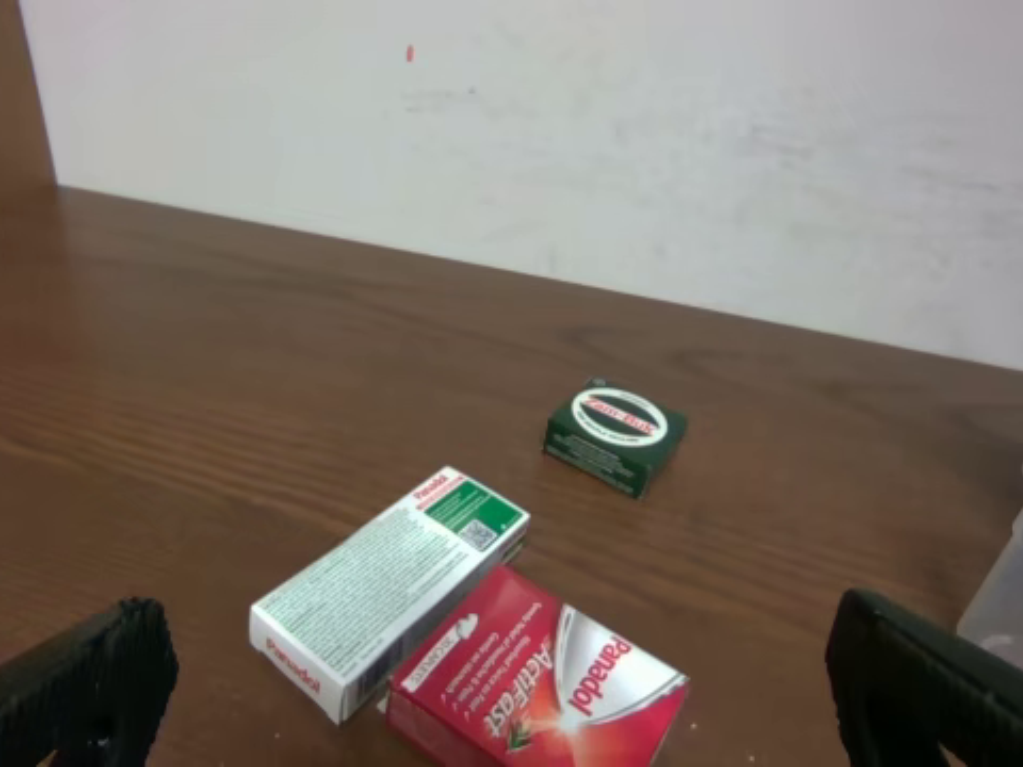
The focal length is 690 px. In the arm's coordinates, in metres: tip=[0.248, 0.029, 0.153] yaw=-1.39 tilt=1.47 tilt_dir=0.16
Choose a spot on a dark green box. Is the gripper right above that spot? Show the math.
Dark green box: at (619, 435)
Spot straight below the gripper: below the image
Offset right in the image ≈ 0.094 m
Offset up in the image ≈ 0.248 m
Image right, in the arm's axes = (cos(yaw), sin(yaw)) = (cos(-1.39), sin(-1.39)) = (0.180, -0.984)
Image up, in the arm's axes = (-sin(yaw), cos(yaw)) = (0.984, 0.180)
Move = offset right · image right + offset up · image up = 0.094 · (0.180, -0.984) + 0.248 · (0.984, 0.180) = (0.261, -0.048) m
New position = tip + move = (0.248, 0.029) + (0.261, -0.048) = (0.509, -0.019) m
Length of the move = √(0.261² + (-0.048)²) = 0.265 m
Lined up (within 0.02 m)? 0.265 ≥ 0.02, so no
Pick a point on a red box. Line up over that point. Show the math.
Red box: at (538, 682)
Spot straight below the gripper: below the image
Offset right in the image ≈ 0.039 m
Offset up in the image ≈ 0.089 m
Image right, in the arm's axes = (cos(yaw), sin(yaw)) = (cos(-1.39), sin(-1.39)) = (0.180, -0.984)
Image up, in the arm's axes = (-sin(yaw), cos(yaw)) = (0.984, 0.180)
Move = offset right · image right + offset up · image up = 0.039 · (0.180, -0.984) + 0.089 · (0.984, 0.180) = (0.095, -0.022) m
New position = tip + move = (0.248, 0.029) + (0.095, -0.022) = (0.343, 0.007) m
Length of the move = √(0.095² + (-0.022)²) = 0.098 m
Lined up already (within 0.02 m)? 0.098 ≥ 0.02, so no
